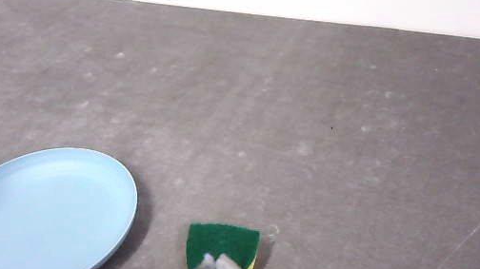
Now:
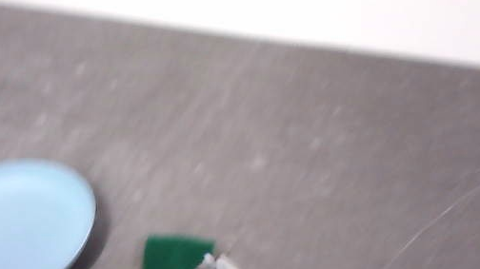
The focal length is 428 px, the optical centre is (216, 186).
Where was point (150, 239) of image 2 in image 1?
[192, 225]
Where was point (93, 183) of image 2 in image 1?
[135, 169]
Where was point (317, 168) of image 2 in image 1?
[367, 155]
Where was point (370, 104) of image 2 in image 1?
[423, 87]
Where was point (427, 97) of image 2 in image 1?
out of view
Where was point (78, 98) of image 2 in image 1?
[119, 84]
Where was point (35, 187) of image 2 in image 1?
[79, 172]
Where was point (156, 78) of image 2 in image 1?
[196, 63]
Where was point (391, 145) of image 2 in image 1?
[447, 131]
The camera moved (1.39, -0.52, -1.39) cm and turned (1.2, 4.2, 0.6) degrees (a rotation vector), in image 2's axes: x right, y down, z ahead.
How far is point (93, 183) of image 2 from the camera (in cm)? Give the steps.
Same point in image 1: (135, 169)
Lens distortion: small
Corrected for the turn = (135, 169) rotated by (-1.2, -4.2, -0.6) degrees = (102, 179)
Parallax in x = 102 - 93 = 9 px, too small to triangulate
Estimated depth ~ 52.3 cm
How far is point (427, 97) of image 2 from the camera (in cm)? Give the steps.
Same point in image 1: out of view, so can't triangulate
Estimated depth ~ 65.2 cm
